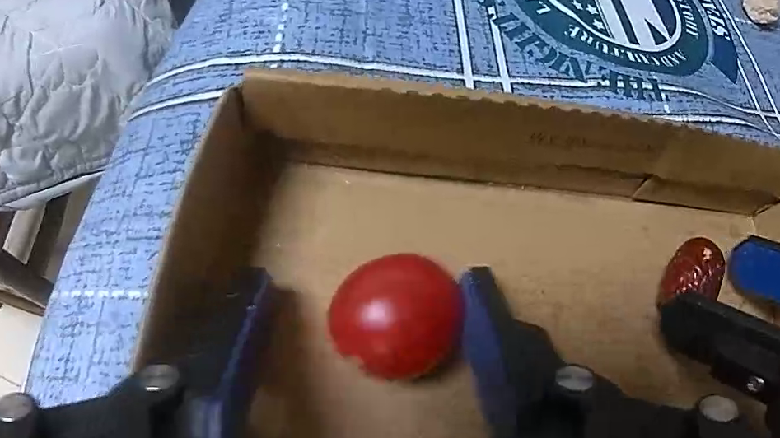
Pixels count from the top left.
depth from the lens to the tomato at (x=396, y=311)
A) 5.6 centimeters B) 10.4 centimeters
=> B
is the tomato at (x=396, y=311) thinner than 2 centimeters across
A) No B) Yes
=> A
